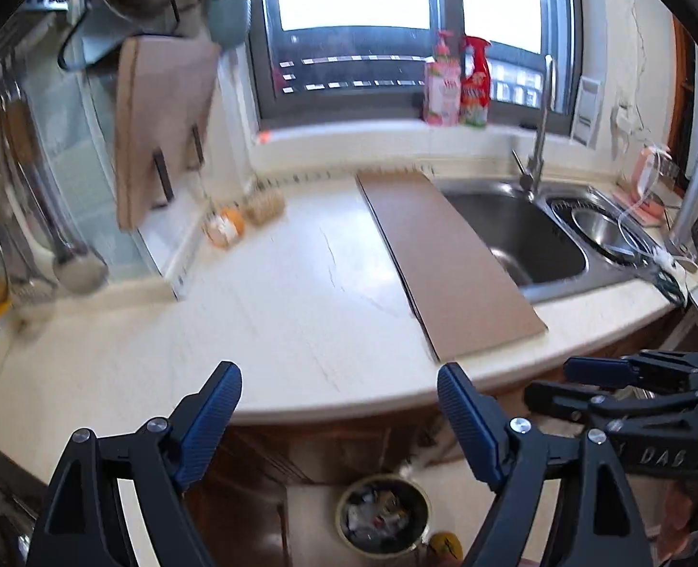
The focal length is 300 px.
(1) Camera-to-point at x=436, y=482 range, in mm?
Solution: 782 millimeters
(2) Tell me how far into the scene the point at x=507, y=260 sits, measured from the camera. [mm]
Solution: 763 millimeters
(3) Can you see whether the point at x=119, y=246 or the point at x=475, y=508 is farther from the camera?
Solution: the point at x=475, y=508
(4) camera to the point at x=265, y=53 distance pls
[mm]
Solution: 586 millimeters
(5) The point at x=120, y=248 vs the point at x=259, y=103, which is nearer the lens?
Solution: the point at x=120, y=248
